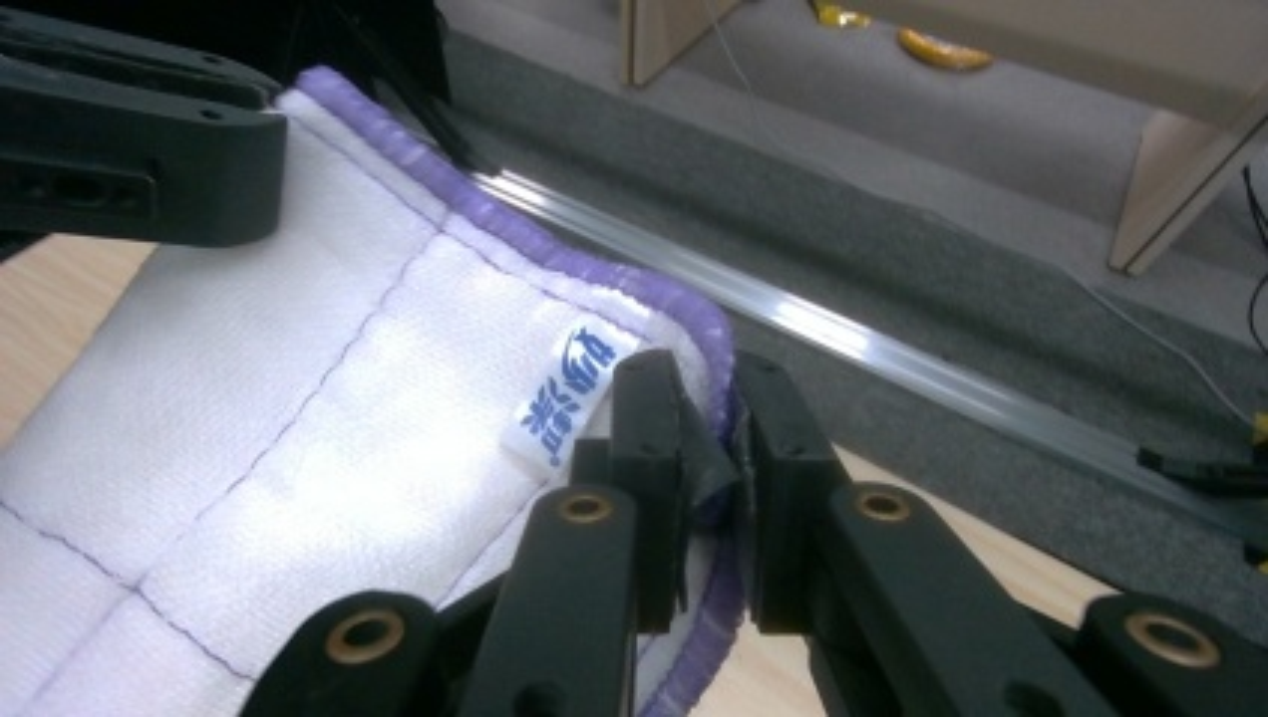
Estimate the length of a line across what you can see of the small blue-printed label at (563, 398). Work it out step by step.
Actual size ≈ 2.3 cm
Edges: (529, 458), (606, 326)
Apparent size = sqrt((606 - 529)^2 + (458 - 326)^2) = 153 px
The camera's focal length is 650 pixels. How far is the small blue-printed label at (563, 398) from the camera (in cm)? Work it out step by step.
Distance from the camera = focal length * actual size / apparent size = 650 * 2.3 / 153 = 9.8 cm
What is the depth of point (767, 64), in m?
1.68
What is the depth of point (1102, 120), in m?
1.59
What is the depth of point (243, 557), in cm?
9.7
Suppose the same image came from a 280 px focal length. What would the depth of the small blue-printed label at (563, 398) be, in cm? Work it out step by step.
Distance from the camera = focal length * actual size / apparent size = 280 * 2.3 / 153 = 4.2 cm
